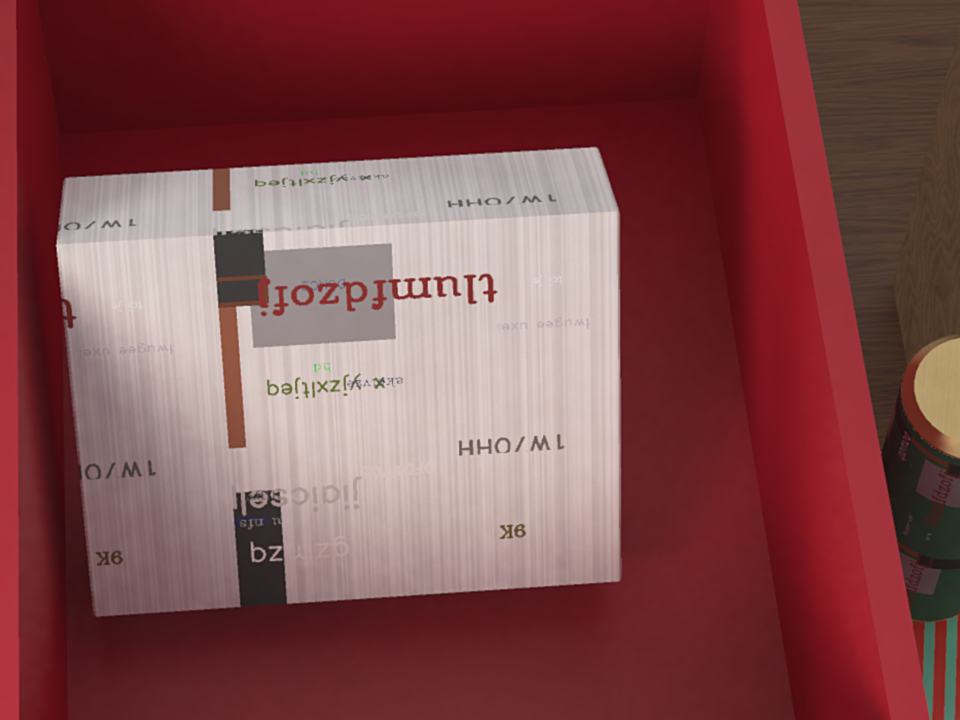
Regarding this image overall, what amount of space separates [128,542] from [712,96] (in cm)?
32.1

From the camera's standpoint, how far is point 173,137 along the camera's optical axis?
1236mm

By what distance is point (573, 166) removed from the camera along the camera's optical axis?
1.063 meters

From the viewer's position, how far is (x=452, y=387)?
1050mm

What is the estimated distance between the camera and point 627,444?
116.1cm

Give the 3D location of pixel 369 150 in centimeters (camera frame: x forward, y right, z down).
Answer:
(123.5, -4.7, -9.0)

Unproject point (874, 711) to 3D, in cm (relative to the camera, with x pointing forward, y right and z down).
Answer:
(94.3, 12.9, 11.5)

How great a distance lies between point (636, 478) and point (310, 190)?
195 mm

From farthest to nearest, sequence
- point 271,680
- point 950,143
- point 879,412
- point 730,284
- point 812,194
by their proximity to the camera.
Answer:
point 879,412, point 950,143, point 730,284, point 271,680, point 812,194

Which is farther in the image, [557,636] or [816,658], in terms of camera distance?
[557,636]

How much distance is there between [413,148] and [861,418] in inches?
12.75

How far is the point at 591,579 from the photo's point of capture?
42.96 inches

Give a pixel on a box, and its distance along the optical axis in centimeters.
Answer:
(345, 378), 104.5 centimeters

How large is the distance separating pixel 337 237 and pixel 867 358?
50.13 inches

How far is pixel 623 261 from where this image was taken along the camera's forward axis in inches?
47.56

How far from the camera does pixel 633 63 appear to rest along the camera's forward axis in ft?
4.031

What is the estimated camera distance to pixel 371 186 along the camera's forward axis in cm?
105.1

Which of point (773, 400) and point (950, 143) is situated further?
point (950, 143)
